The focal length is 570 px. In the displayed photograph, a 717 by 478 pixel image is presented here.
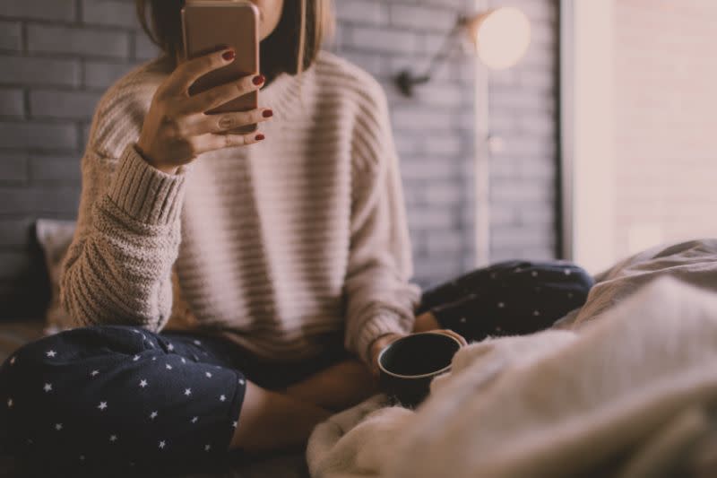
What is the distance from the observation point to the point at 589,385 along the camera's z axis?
333mm

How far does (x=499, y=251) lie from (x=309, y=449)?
1741 millimetres

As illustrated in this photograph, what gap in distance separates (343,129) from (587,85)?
1.66 metres

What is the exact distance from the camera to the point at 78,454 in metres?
0.66

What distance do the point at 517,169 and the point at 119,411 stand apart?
76.6 inches

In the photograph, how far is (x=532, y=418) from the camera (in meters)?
0.33

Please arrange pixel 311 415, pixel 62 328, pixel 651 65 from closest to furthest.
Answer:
pixel 311 415, pixel 62 328, pixel 651 65

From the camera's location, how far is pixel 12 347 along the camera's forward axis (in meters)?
1.25

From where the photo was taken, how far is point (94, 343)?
71 cm

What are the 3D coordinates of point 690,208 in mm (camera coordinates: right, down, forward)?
(1542, -142, 2660)

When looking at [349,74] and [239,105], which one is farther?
[349,74]

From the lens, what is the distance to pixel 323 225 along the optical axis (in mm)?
1061

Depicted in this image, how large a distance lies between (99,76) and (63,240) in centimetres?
50

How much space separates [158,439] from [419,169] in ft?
5.24

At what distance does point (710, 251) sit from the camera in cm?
72

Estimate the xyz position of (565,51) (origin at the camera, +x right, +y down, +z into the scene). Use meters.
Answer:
(0.84, -0.76, 2.33)

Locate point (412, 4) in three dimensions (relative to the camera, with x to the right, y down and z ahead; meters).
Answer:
(0.20, -0.85, 2.08)

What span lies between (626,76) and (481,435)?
8.32ft

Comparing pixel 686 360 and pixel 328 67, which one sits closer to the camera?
pixel 686 360

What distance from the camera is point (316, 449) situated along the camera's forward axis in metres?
0.67

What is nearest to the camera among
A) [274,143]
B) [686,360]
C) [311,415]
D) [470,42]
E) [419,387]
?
[686,360]

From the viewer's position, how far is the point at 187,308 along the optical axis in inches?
39.4

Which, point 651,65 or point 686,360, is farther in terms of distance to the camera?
point 651,65
